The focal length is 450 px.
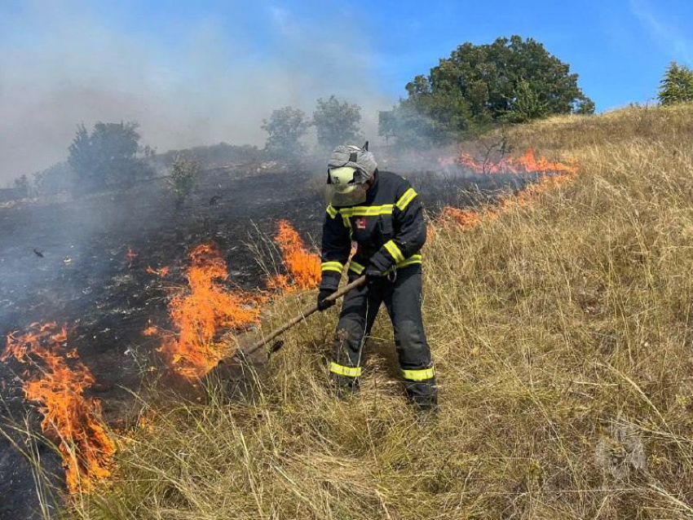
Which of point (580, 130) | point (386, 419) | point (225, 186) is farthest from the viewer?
point (580, 130)

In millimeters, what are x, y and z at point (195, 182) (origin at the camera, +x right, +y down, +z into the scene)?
(-3872, -1972, 11570)

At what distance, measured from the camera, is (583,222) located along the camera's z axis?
18.6 feet

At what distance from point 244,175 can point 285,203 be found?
534 centimetres

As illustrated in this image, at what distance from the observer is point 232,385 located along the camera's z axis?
3422mm

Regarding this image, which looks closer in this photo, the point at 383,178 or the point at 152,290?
the point at 383,178

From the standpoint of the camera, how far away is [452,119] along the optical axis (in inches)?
679

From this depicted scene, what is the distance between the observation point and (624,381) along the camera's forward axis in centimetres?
274

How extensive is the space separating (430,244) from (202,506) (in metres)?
4.40

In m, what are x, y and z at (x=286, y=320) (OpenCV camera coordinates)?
(-0.63, 0.64, 4.78)

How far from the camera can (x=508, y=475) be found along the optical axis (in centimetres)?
246

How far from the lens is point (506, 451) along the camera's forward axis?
260cm

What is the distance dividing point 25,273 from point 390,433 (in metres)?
6.39

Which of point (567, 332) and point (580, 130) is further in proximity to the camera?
point (580, 130)

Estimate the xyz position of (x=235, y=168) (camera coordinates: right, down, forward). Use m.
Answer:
(-4.04, -3.33, 16.42)

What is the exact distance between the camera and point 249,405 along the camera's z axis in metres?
3.21

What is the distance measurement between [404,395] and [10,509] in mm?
2943

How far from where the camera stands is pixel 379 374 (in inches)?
148

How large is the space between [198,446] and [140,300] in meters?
3.52

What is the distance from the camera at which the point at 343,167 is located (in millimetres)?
3275

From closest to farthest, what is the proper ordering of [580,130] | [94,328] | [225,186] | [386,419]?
1. [386,419]
2. [94,328]
3. [225,186]
4. [580,130]

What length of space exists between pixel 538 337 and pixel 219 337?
3340mm

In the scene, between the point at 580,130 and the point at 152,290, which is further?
the point at 580,130
